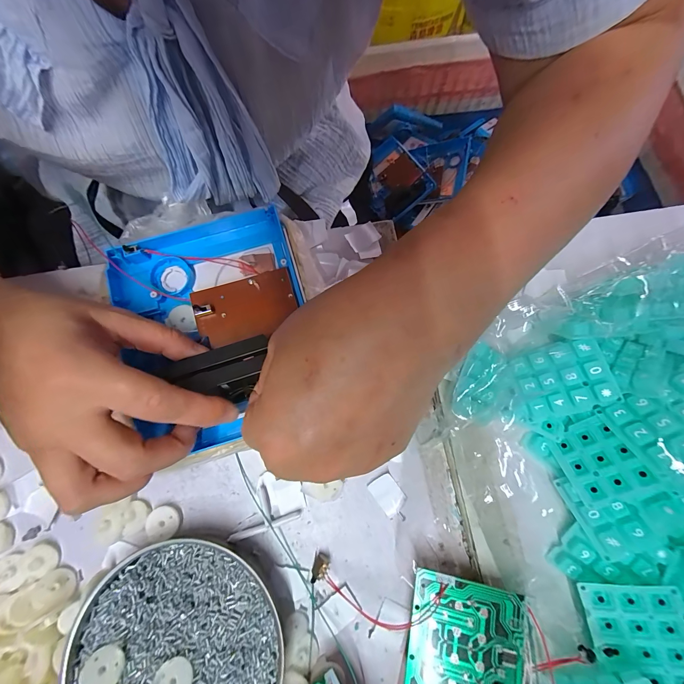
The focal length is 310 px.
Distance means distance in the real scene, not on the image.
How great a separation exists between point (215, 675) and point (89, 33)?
0.380m

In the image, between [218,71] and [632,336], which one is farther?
[632,336]

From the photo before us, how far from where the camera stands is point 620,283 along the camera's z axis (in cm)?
21.6

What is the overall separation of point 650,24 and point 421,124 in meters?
0.745

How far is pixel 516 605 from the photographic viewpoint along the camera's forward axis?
7.76 inches

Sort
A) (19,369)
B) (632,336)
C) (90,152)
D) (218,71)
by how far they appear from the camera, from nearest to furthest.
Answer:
1. (19,369)
2. (218,71)
3. (90,152)
4. (632,336)

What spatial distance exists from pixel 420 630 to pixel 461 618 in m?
0.028

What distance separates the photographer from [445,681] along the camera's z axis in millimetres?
193

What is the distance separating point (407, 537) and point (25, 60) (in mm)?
366

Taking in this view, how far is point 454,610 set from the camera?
0.201 metres

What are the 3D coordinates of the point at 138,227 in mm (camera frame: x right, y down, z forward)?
(-160, -90, 245)

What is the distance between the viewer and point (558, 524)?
22.5 cm

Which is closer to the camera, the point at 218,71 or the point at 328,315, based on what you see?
the point at 328,315

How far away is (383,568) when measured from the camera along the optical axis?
0.746 feet

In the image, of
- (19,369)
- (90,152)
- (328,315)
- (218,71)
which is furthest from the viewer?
(90,152)

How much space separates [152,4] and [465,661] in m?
0.393

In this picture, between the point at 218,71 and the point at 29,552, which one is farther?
the point at 29,552

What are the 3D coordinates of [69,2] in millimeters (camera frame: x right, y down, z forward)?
(-123, -153, 140)

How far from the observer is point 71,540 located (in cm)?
23.2

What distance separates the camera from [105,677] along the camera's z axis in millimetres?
196

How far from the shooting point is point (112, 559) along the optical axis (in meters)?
0.229

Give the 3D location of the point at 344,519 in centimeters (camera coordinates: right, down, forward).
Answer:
(0.2, 13.5, 23.6)

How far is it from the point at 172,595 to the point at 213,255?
0.250 meters
